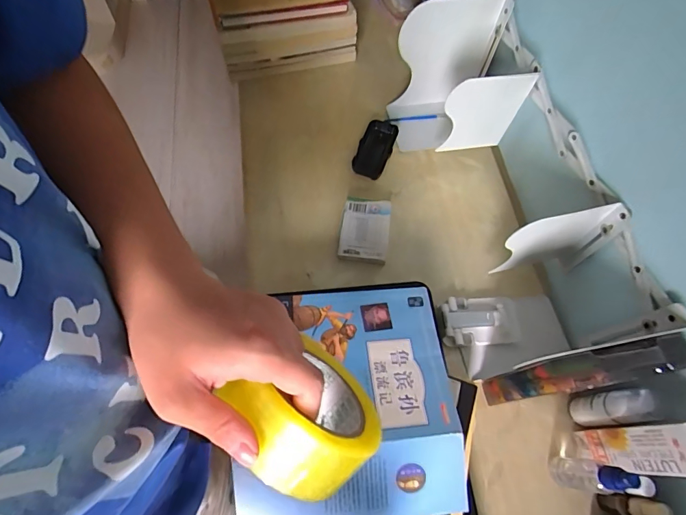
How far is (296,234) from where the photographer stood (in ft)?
2.03

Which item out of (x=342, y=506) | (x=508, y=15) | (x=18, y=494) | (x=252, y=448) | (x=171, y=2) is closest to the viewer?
(x=18, y=494)

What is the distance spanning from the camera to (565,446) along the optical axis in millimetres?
508

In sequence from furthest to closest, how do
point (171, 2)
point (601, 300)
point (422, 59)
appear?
point (171, 2)
point (422, 59)
point (601, 300)

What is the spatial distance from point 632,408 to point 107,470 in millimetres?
484

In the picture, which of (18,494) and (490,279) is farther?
(490,279)

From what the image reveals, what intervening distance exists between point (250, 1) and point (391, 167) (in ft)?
1.11

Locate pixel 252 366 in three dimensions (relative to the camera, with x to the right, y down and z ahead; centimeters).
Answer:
(-4.9, 5.9, 21.8)

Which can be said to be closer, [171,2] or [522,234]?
[522,234]

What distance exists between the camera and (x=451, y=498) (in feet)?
1.29

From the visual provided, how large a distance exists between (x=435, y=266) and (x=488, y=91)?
246mm

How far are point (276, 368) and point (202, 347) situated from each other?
41mm

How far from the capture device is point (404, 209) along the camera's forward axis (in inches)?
24.98

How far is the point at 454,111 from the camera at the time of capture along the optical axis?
570mm

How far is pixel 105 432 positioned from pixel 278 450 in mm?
100

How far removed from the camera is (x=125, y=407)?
0.789 feet

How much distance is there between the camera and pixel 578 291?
0.55m

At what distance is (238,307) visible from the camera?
232mm

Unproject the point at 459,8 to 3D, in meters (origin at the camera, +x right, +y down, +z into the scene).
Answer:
(0.162, -0.345, 0.557)

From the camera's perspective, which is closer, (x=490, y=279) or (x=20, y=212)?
(x=20, y=212)

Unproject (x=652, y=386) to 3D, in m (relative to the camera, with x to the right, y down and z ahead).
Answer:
(0.317, 0.132, 0.411)

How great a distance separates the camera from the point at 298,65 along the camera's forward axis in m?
0.73

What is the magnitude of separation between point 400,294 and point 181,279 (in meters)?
0.29
